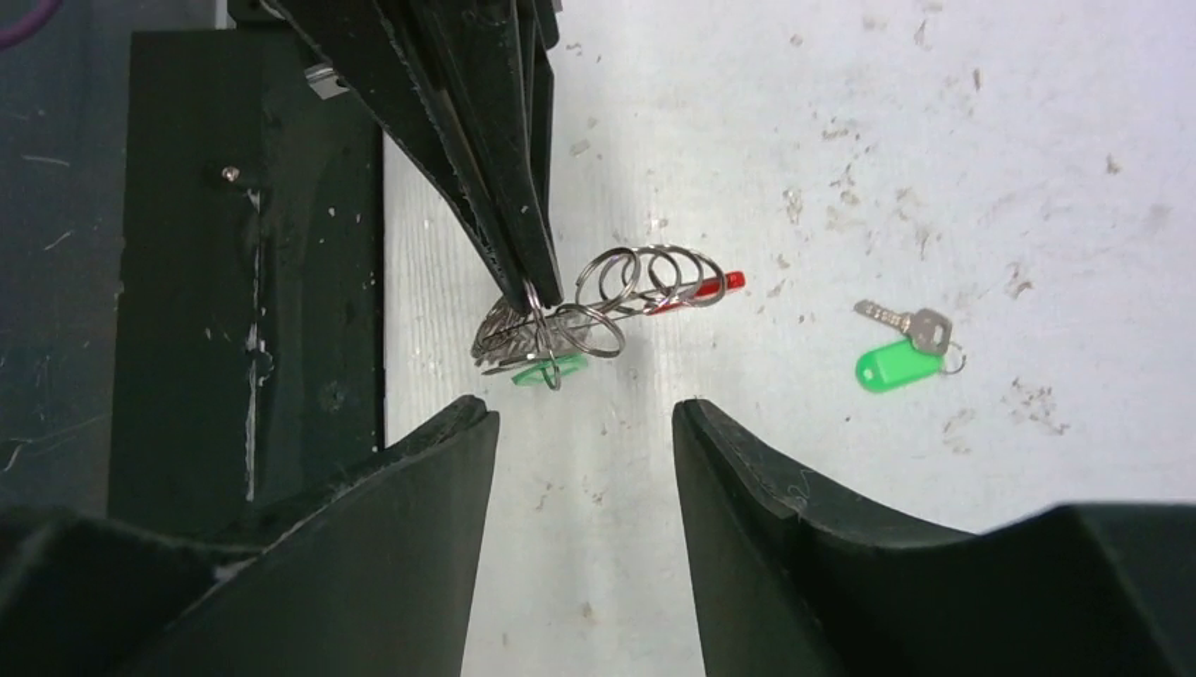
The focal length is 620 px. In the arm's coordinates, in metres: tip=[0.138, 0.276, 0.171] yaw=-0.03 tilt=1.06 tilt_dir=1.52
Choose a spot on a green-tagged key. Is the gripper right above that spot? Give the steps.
Green-tagged key: pixel (894, 366)
Going straight down, the gripper lands at: (575, 433)
Gap right in the picture ≈ 0.171 m
Gap up in the picture ≈ 0.036 m
Picture right, in the arm's axes = (cos(yaw), sin(yaw)) = (cos(-0.03), sin(-0.03)) = (1.000, -0.030)
Picture up, in the arm's axes = (-sin(yaw), cos(yaw)) = (0.030, 1.000)
Move = gap right × picture right + gap up × picture up = 0.171 × (1.000, -0.030) + 0.036 × (0.030, 1.000) = (0.172, 0.031) m
Target = tip + move = (0.138, 0.276) + (0.172, 0.031) = (0.310, 0.307) m
Distance to move = √(0.172² + 0.031²) = 0.175 m
Lined up (within 0.02 m)? 0.175 ≥ 0.02, so no
